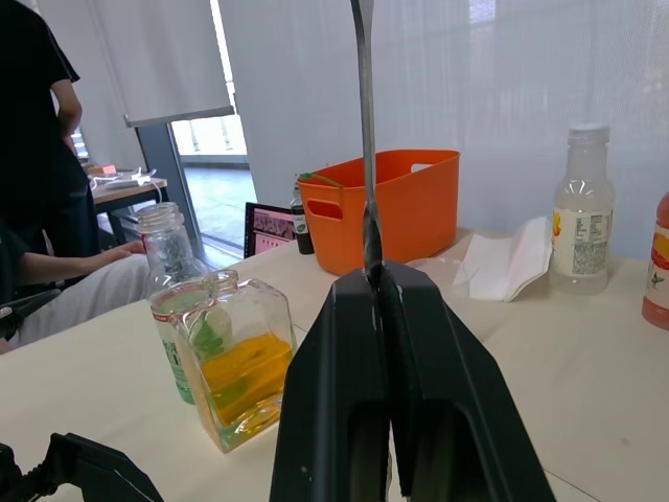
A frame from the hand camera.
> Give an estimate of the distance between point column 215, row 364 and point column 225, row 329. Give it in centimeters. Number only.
3
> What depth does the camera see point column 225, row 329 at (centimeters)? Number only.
33
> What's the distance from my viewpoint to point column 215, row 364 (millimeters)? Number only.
324
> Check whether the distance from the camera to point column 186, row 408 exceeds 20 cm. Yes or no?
yes
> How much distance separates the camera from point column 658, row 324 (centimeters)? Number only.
40
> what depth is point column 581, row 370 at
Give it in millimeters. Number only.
365
